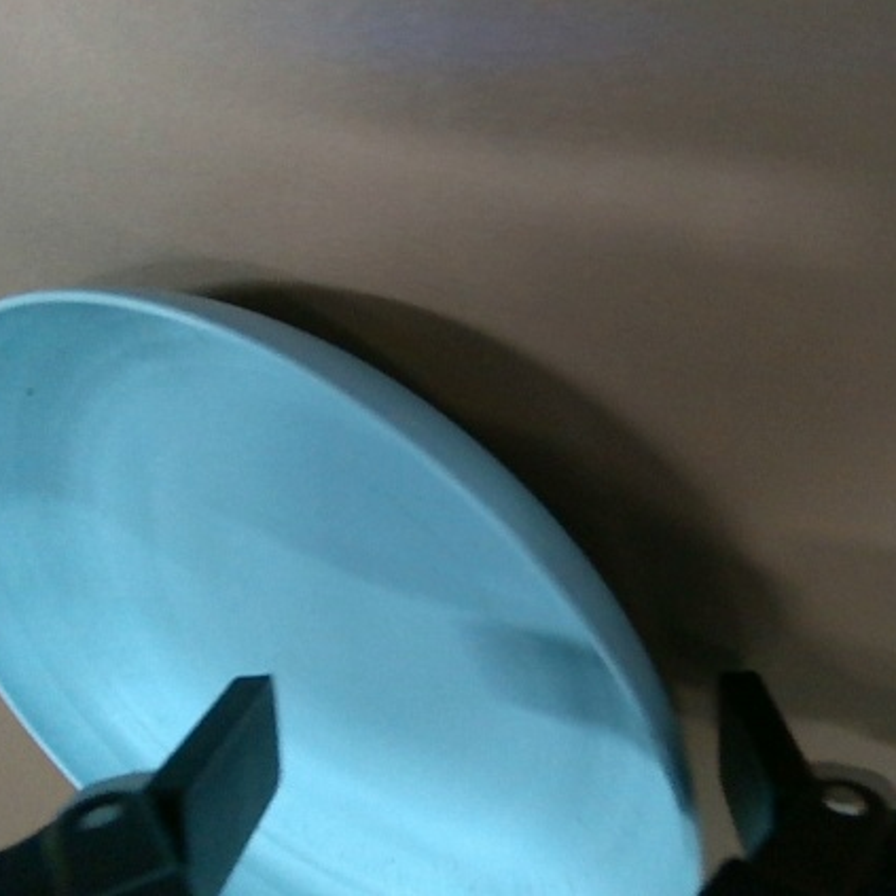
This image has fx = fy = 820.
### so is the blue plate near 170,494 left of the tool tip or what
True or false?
true

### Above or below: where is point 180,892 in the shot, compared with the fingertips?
below

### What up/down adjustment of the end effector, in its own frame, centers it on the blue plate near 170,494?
3.2cm up

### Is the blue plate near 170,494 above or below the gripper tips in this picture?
above

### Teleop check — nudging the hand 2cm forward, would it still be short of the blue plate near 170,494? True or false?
true

